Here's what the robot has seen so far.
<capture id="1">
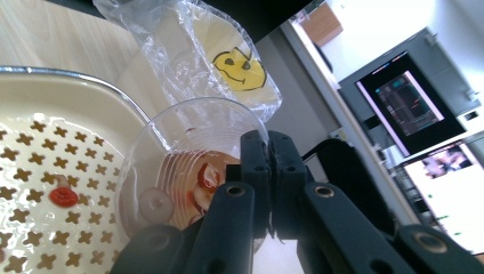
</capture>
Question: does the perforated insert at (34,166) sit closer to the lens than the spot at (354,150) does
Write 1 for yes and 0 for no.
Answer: 1

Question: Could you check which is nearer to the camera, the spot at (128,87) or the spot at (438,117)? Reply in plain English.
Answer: The spot at (128,87) is nearer.

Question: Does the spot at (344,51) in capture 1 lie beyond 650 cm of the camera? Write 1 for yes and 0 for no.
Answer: 0

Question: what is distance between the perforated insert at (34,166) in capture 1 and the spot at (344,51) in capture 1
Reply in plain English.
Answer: About 443.7 cm.

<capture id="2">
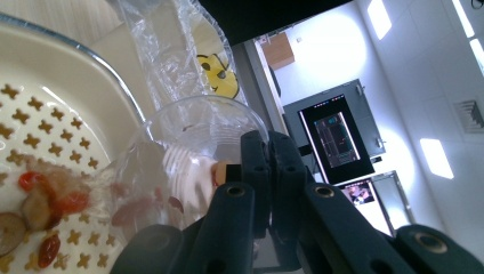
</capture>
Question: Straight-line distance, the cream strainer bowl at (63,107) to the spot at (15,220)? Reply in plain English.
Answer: Looks like 6.5 cm.

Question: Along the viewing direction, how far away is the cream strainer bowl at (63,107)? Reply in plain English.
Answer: Looks like 14.1 cm.

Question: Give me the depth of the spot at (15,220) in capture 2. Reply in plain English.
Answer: Close to 10.3 cm.

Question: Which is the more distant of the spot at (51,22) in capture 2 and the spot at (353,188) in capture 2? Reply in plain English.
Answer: I think the spot at (353,188) in capture 2.

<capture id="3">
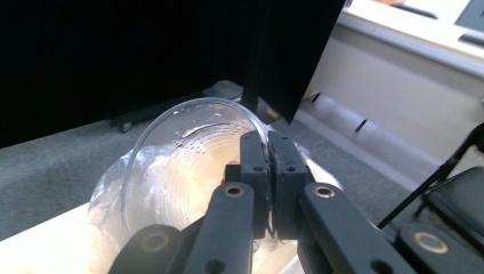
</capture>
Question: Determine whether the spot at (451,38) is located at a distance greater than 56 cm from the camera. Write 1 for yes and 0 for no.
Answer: 1

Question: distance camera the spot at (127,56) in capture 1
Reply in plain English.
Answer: About 39.6 cm from the camera.

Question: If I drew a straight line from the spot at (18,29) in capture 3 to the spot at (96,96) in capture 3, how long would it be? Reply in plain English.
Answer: The distance is about 41.8 cm.

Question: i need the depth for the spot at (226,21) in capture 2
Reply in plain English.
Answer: Close to 126.7 cm.

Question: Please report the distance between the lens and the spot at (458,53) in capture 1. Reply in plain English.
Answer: Around 333.6 cm.

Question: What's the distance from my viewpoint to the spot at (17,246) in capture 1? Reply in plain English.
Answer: The depth is 11.2 cm.

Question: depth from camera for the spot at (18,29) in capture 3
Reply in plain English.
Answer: That's 93.1 cm.

